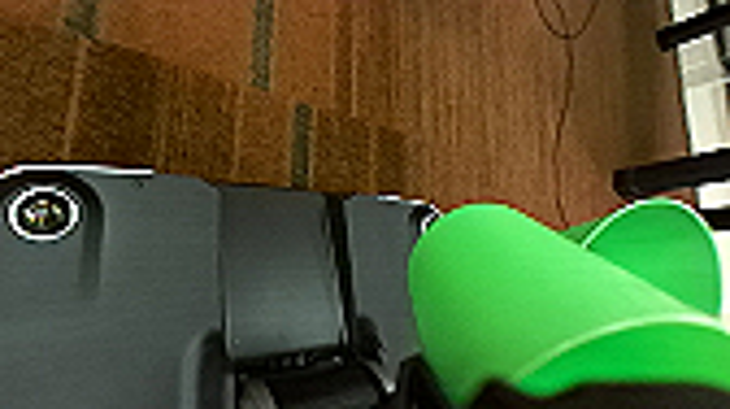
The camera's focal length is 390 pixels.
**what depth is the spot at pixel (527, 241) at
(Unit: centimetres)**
17.7 cm.

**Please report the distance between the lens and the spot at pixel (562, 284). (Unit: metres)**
0.143 m.

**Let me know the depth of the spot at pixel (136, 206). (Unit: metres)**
0.453 m.

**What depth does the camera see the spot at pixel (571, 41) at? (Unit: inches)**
73.9 in.

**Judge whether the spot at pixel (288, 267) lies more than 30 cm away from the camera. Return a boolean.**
True

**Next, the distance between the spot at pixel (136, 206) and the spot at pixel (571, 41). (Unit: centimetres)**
204.7 cm.

